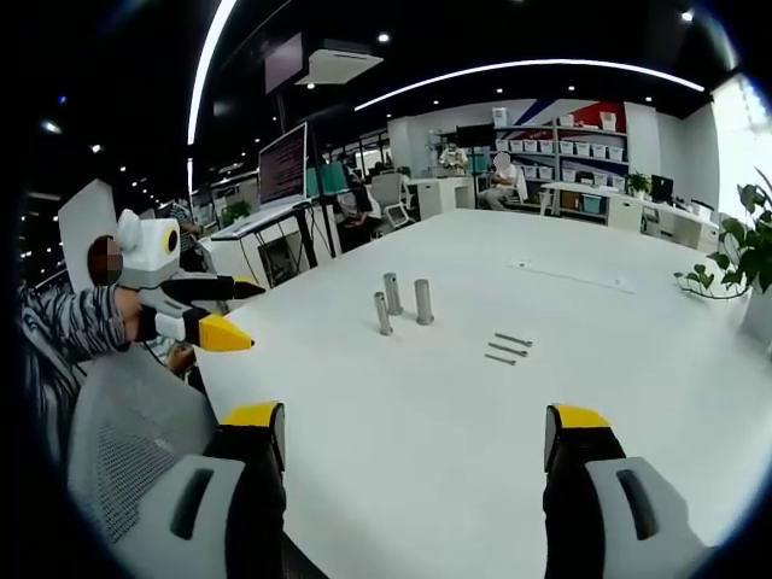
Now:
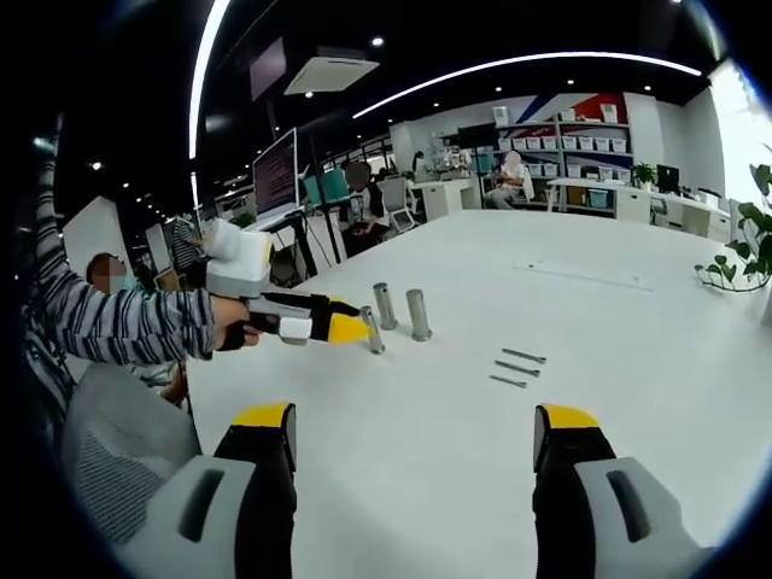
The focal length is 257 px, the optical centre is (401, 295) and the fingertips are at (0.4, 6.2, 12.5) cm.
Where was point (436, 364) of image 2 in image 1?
[438, 347]
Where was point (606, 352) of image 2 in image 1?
[586, 342]
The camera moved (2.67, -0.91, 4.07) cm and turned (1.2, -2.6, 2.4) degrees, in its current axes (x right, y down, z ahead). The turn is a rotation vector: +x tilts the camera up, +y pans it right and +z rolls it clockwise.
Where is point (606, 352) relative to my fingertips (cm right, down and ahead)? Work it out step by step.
Same point in image 1: (586, 342)
Lens distortion: too large to triangulate
Estimated depth ~ 21.7 cm
Right of the camera ~ 23.3 cm
Down from the camera ~ 6.5 cm
Offset = (right, down, depth) - fingertips = (23.3, 6.5, 21.7) - (0.4, 6.2, 12.5) = (22.9, 0.3, 9.2) cm
Would closing now pinch that exact spot? no
